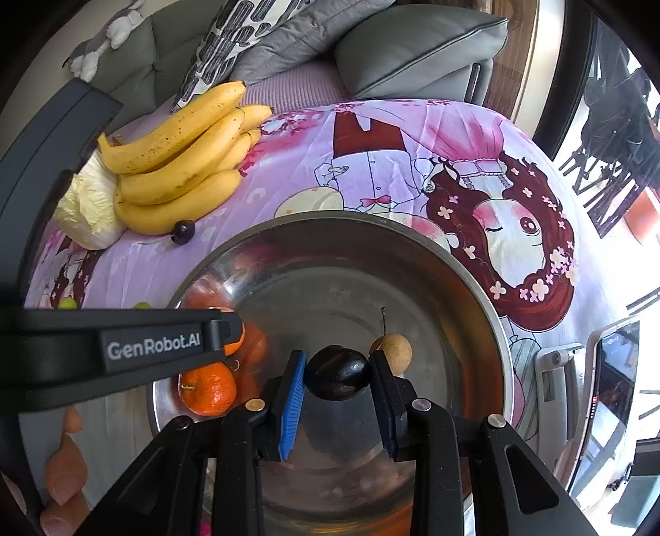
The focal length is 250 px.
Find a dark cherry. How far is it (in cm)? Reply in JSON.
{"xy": [337, 373], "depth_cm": 10.3}
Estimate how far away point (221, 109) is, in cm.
18.0
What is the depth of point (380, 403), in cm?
8.6
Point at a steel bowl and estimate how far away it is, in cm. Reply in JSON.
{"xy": [330, 225], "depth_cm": 16.7}
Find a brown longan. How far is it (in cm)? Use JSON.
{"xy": [392, 349], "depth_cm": 13.6}
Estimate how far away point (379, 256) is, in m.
0.169
